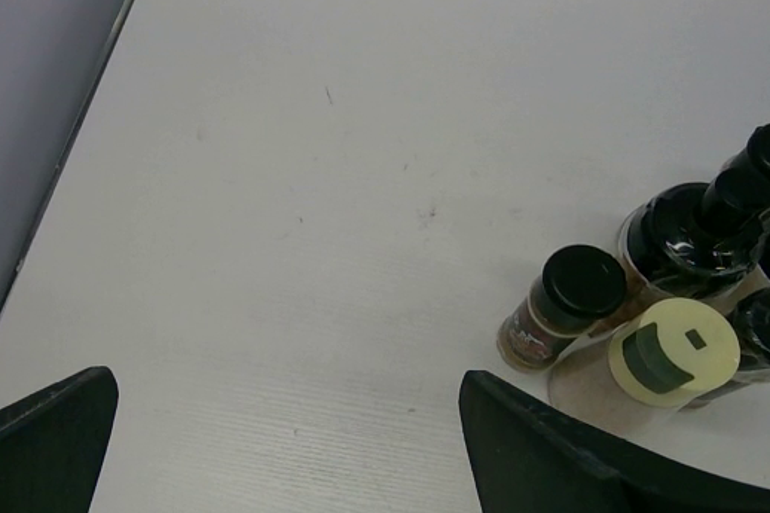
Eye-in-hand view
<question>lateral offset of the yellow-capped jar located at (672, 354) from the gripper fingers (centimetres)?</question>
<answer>The horizontal offset in the image from the tool tip to the yellow-capped jar located at (672, 354) is 17.3 cm to the right.</answer>
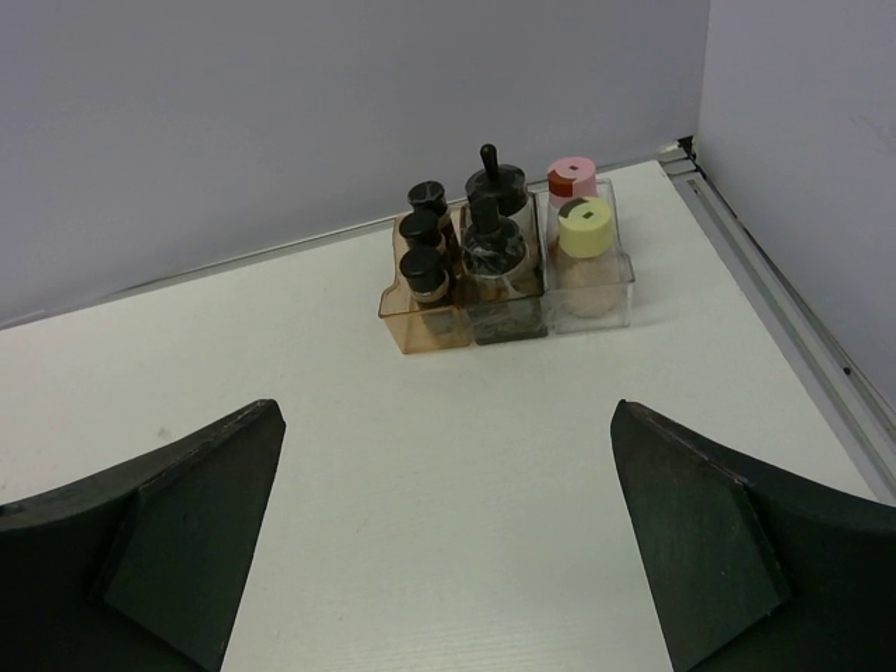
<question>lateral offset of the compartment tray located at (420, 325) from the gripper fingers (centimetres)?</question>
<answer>The horizontal offset in the image from the tool tip to the compartment tray located at (420, 325) is 2.4 cm to the left.</answer>
